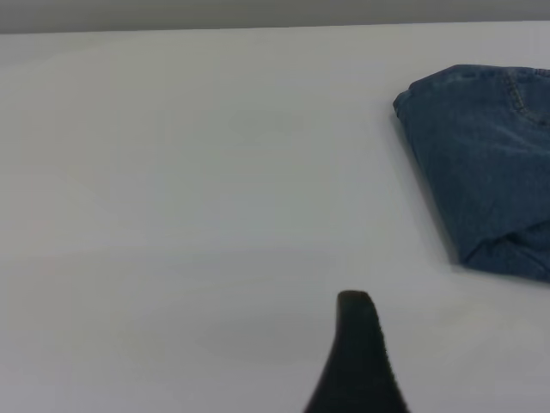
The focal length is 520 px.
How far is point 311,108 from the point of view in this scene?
61.0 cm

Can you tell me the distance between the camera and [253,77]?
0.640 metres

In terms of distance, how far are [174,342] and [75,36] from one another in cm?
45.3

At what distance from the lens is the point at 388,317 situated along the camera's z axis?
0.460 meters

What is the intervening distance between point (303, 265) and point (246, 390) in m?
0.123

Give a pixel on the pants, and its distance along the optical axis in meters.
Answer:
(490, 164), 0.530 meters

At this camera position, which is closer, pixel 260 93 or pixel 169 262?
pixel 169 262

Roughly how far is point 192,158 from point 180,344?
207 mm

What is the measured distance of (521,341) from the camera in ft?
1.478

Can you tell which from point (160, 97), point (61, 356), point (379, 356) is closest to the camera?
point (379, 356)

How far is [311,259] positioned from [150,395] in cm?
18.0

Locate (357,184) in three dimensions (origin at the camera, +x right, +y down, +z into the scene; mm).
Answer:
(80, -30, 545)

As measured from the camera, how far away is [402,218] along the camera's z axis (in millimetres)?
521

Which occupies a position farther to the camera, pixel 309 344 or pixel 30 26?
pixel 30 26

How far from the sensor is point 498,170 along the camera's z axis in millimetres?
526

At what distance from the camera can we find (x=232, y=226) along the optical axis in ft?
1.674

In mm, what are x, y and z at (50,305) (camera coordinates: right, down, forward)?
(-200, 81, 462)

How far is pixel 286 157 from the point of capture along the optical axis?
1.850 feet
